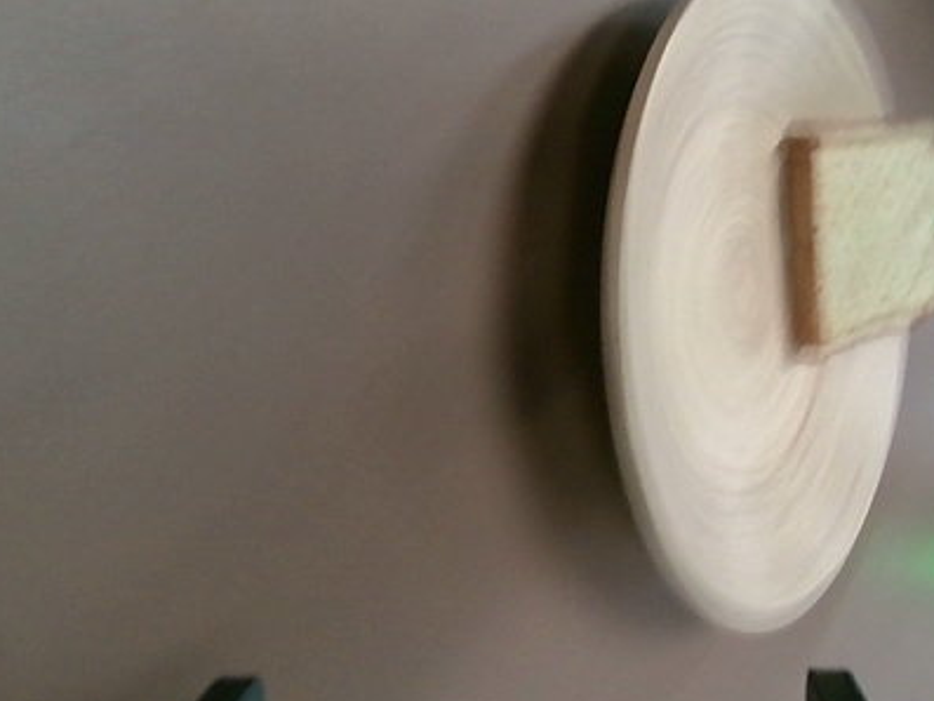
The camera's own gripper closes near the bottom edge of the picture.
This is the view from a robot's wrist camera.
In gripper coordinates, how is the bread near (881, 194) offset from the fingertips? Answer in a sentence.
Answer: The hand-frame displacement from the fingertips to the bread near (881, 194) is 16.3 centimetres right, 11.5 centimetres up and 33.9 centimetres forward.
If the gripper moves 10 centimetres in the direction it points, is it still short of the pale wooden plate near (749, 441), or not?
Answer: Yes
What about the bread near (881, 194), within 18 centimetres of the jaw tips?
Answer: No
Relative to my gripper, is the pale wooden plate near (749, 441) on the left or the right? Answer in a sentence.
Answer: In the photo, the pale wooden plate near (749, 441) is found to the right of the gripper.
